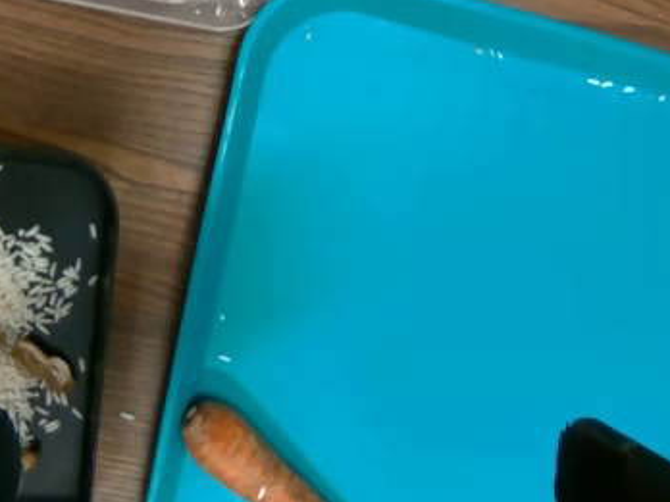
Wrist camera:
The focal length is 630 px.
Input: The black tray at (47, 191): which way does the carrot have to move to get there, right or left?
(A) right
(B) left
Output: (B) left
Input: Does a 2.7 inches forward stroke of the gripper carry the fingertips past the carrot?
(A) No
(B) Yes
Output: (A) No
Input: The gripper should steer clear of the carrot. Does that mean moving down or up in the image?
(A) up
(B) down
Output: (A) up
Input: Say whether the black tray at (47, 191) appears up or down from the carrot in the image.
(A) up
(B) down
Output: (A) up
